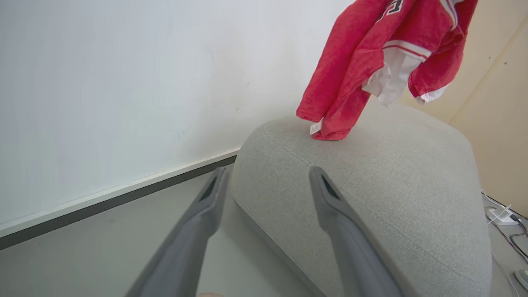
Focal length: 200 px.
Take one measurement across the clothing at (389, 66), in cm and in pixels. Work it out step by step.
Real span ≈ 22.5 cm
Edges: (327, 39), (444, 90)
Span in pixels = sqrt((444 - 327)^2 + (90 - 39)^2) = 128 px
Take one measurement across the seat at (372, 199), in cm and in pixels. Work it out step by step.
Real span ≈ 56.6 cm
Edges: (234, 199), (481, 199)
Span in pixels = 481 - 234 = 247 px
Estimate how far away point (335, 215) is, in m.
0.076
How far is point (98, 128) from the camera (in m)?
0.431
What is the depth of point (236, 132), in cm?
77.3
